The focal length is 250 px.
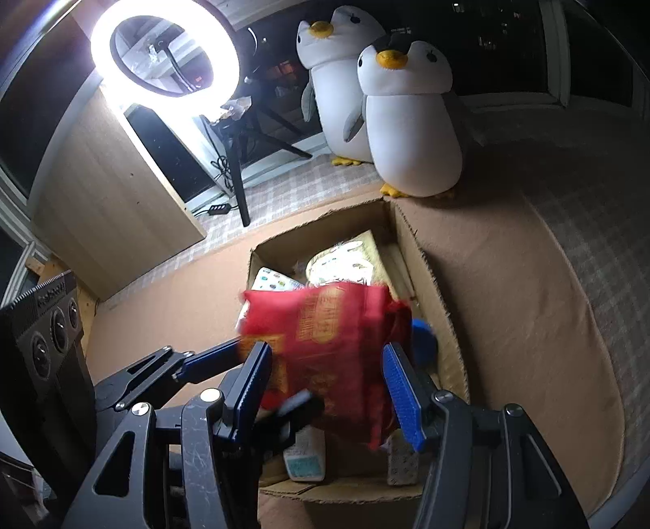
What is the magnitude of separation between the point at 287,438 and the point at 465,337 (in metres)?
0.192

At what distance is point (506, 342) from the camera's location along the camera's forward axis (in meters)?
0.188

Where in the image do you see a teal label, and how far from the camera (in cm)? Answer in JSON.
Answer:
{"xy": [305, 460], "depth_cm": 17.4}

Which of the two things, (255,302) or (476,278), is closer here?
(255,302)

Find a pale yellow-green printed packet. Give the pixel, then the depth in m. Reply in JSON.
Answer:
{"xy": [345, 265], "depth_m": 0.250}

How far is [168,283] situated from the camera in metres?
0.451

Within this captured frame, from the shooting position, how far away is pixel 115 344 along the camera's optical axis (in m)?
0.450

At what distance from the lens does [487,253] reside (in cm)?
23.7

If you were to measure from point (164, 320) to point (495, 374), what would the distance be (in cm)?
50.7

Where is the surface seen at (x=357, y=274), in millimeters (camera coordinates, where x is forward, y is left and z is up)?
(240, -30, 7)

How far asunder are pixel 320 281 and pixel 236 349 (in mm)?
123

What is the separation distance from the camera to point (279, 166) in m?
0.495

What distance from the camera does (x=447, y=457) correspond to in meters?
0.047

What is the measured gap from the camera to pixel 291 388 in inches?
4.90

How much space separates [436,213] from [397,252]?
0.263ft

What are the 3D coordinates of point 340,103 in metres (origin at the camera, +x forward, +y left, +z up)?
(0.297, -0.021, 0.259)

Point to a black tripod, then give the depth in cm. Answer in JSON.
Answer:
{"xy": [235, 162], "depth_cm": 37.1}

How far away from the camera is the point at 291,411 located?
0.097 meters

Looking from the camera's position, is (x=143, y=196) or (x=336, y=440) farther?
(x=143, y=196)

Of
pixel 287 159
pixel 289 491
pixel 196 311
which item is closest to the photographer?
pixel 289 491

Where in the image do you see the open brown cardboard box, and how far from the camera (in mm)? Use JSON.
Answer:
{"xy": [430, 285], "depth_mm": 191}
